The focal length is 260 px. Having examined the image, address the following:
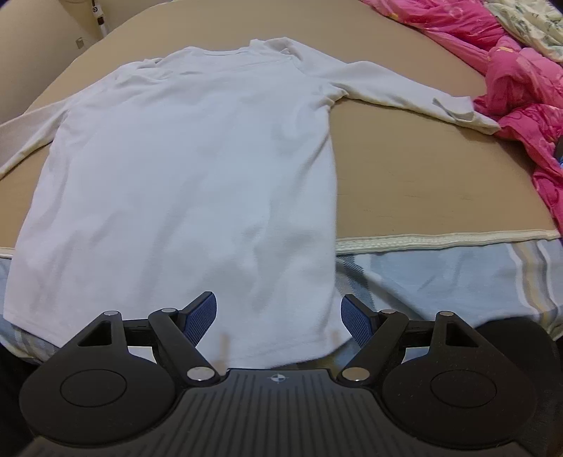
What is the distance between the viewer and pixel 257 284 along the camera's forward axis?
0.20 metres

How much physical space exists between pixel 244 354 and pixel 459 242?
241 millimetres

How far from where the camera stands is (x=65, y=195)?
0.25m

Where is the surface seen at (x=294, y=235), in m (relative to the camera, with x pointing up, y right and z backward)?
(0.001, 0.012, -0.219)

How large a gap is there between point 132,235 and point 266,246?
0.13 m

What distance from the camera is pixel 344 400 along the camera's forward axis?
48mm

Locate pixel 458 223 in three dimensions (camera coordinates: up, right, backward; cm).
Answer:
(1.4, 20.4, -25.0)

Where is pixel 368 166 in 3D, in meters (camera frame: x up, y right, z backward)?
(0.080, 0.102, -0.283)

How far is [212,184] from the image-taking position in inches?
9.82

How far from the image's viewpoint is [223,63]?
37.0 centimetres

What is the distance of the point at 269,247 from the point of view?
0.704ft

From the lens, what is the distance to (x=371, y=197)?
261 millimetres

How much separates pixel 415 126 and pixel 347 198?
198 mm

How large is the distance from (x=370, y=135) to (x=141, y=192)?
0.28m

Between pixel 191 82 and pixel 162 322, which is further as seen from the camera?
pixel 191 82

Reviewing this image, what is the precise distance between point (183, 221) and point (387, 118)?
31.0 centimetres

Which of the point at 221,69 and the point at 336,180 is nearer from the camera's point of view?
the point at 336,180

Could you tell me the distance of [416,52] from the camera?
0.53 metres

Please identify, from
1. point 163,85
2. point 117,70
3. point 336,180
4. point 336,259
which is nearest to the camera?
point 336,259

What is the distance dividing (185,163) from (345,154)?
0.18m

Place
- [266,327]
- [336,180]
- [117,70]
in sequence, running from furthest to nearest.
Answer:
[117,70]
[336,180]
[266,327]

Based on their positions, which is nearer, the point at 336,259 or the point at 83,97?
the point at 336,259

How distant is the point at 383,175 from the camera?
0.28 meters
